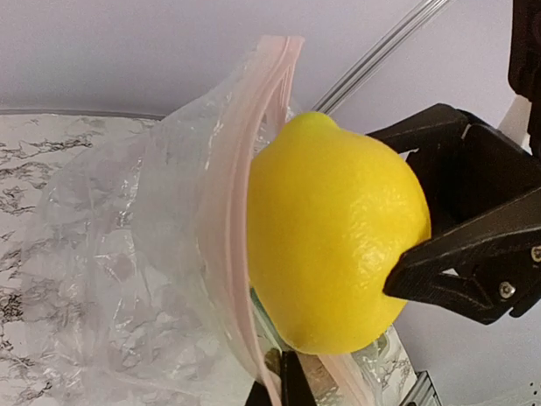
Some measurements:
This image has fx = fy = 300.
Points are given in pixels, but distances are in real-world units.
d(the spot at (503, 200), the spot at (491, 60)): 58.7 centimeters
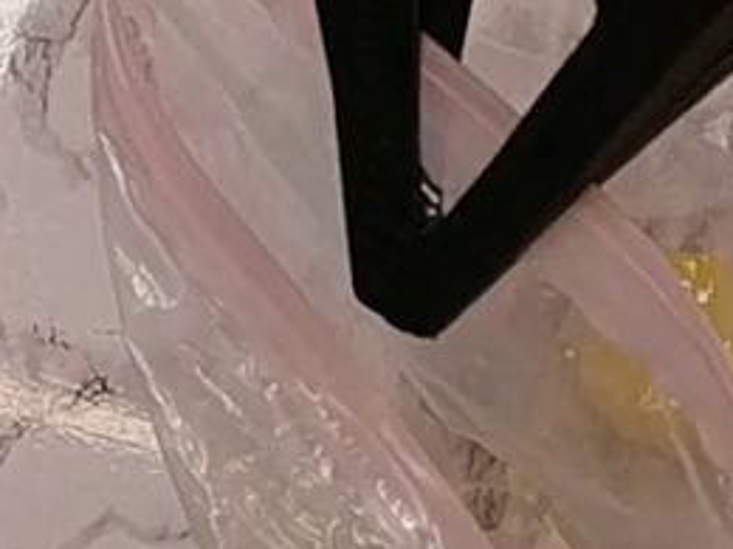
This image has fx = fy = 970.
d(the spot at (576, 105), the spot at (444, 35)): 3.5 centimeters
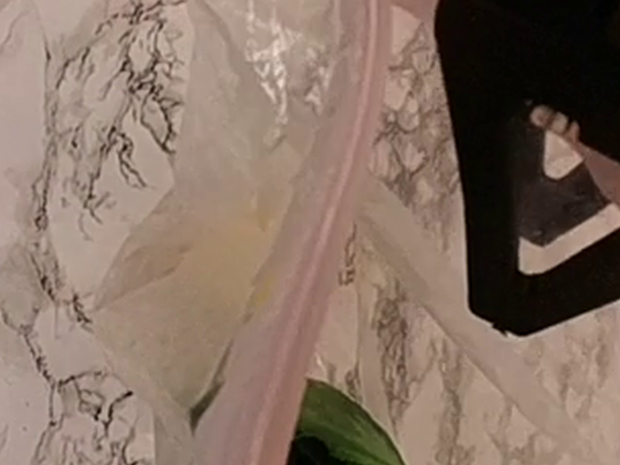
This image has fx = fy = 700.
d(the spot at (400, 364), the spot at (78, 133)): 24.3 centimeters
